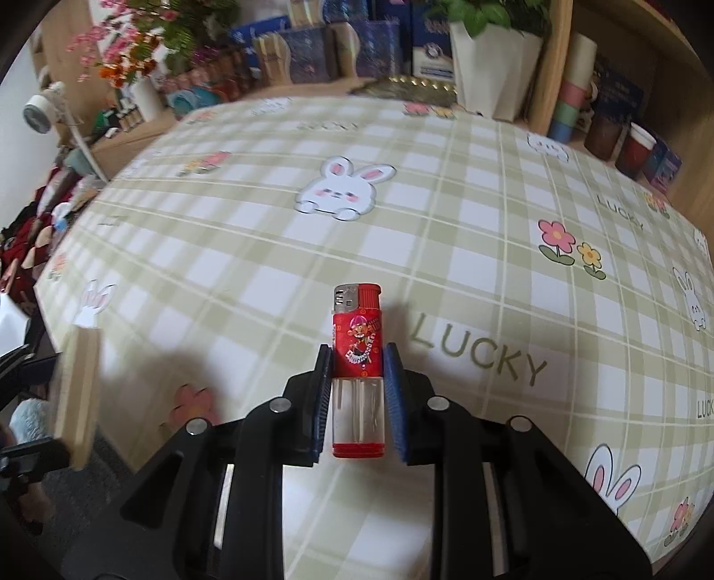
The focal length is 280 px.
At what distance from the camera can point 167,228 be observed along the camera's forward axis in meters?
0.239

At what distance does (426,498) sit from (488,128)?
42.0 cm

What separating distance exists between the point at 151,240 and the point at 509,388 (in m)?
0.343

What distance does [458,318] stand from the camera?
0.166 metres

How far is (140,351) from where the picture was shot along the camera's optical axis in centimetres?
16.3

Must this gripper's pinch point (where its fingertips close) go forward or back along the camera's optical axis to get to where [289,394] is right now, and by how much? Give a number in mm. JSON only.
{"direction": "back", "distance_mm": 43}

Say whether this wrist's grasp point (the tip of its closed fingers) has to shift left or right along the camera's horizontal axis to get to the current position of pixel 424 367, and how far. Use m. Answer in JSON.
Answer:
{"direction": "right", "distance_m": 0.037}

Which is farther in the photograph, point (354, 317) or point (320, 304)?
point (320, 304)

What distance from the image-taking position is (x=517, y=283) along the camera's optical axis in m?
0.176

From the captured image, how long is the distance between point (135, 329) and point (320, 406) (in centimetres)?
19.9

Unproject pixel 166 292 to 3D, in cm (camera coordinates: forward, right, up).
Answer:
(19.2, -16.2, -0.6)

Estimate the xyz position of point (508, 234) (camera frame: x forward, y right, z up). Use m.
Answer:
(0.202, 0.125, 0.043)

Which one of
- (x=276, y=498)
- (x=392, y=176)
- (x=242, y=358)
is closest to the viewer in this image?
(x=276, y=498)

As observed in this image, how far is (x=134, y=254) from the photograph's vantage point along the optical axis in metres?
0.225

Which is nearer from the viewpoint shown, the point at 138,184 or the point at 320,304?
the point at 320,304

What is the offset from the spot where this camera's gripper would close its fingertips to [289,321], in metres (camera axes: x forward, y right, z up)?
(0.043, -0.045, 0.014)

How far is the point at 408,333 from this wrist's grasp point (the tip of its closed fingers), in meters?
0.046

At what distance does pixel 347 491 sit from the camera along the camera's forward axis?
0.115 metres

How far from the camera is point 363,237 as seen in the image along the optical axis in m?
0.207

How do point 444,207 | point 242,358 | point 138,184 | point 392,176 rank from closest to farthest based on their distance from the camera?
point 242,358, point 444,207, point 392,176, point 138,184

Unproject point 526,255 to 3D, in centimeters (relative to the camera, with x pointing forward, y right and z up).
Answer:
(18.9, 13.4, 2.4)

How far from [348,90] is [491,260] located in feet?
1.751

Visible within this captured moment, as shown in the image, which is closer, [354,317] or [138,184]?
[354,317]

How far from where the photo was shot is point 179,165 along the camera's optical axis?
1.051ft

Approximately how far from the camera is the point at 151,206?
0.269m

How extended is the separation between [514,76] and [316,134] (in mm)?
350

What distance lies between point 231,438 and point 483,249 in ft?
0.653
